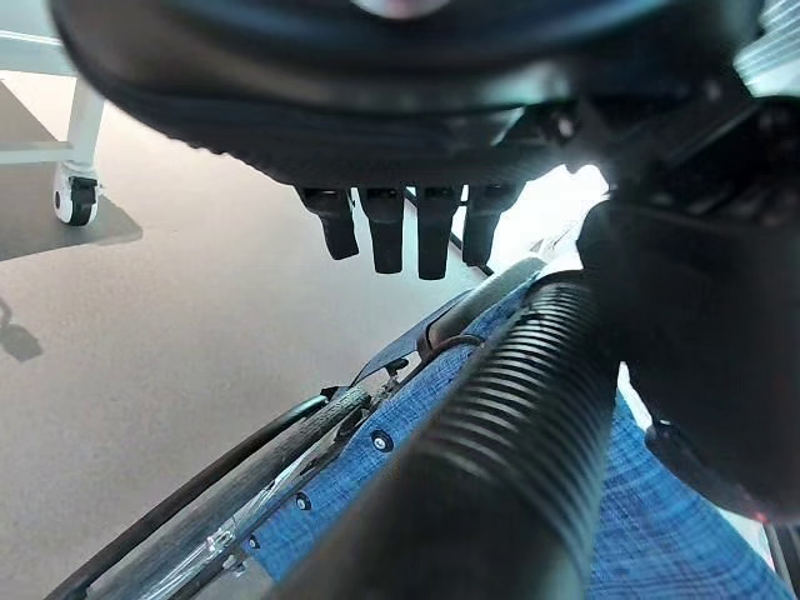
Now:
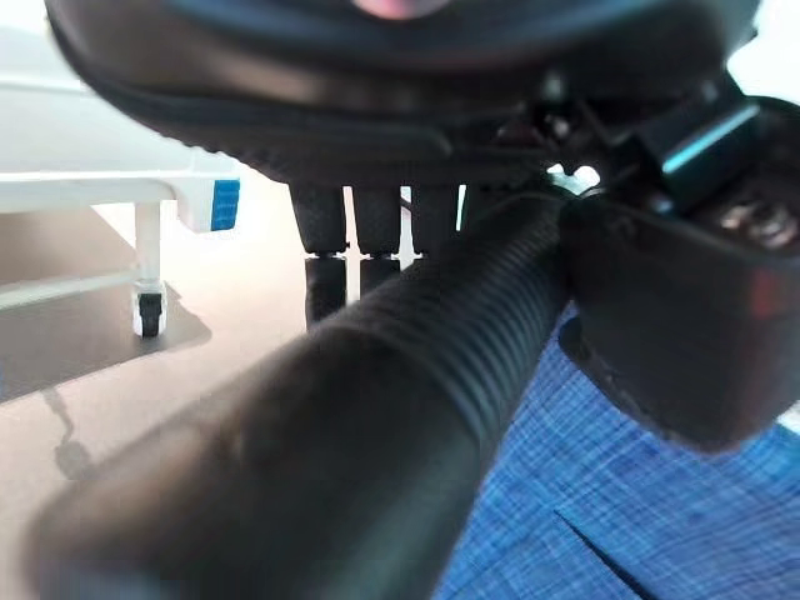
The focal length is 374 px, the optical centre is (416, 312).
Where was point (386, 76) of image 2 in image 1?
on the gripper
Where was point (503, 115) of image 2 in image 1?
on the gripper
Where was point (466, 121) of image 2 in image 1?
on the gripper
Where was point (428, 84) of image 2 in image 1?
on the gripper
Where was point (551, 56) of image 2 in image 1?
on the gripper
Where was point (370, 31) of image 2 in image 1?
on the gripper
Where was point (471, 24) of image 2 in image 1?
on the gripper
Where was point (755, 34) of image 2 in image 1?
on the gripper
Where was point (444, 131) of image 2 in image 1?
on the gripper
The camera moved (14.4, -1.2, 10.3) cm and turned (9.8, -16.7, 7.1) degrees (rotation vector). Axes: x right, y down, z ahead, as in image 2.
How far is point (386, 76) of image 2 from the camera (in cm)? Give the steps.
In image 1: it moves with the camera, so can't triangulate
Depth by eye ≈ 4.7 cm
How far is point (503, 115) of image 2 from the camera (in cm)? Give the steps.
In image 1: it moves with the camera, so can't triangulate
Depth by eye ≈ 5.5 cm
